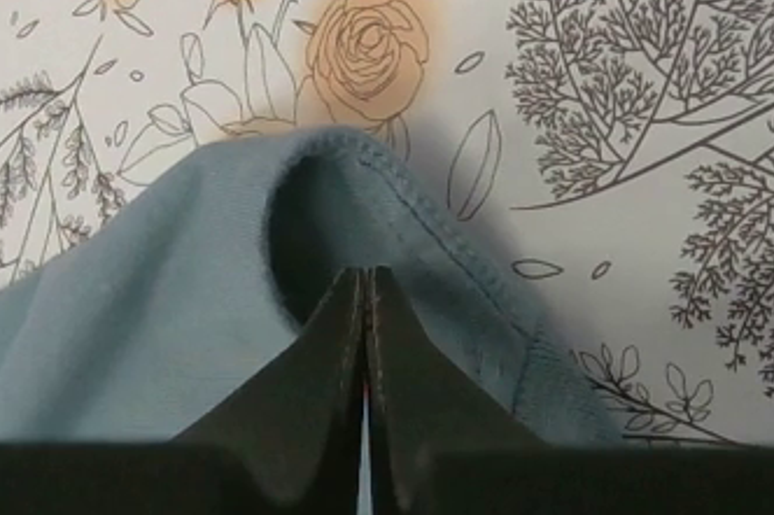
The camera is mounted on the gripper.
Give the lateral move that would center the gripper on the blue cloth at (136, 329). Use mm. left: 46
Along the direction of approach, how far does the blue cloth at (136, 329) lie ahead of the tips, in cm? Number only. 1.1
